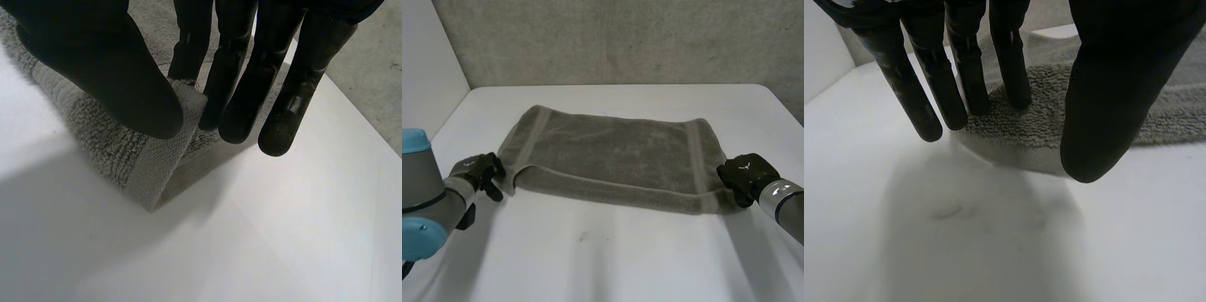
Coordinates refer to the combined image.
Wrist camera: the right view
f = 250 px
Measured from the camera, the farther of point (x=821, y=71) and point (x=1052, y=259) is point (x=821, y=71).
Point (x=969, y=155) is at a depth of 7.4 inches.
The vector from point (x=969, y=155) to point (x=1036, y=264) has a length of 3.9 inches.
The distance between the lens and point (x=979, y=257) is 4.7 inches.
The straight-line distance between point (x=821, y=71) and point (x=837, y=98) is 5.0 inches.
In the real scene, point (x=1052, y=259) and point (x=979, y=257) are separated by 1.4 inches, point to point.
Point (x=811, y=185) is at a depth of 8.0 inches.
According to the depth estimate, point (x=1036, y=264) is 4.4 inches from the camera.
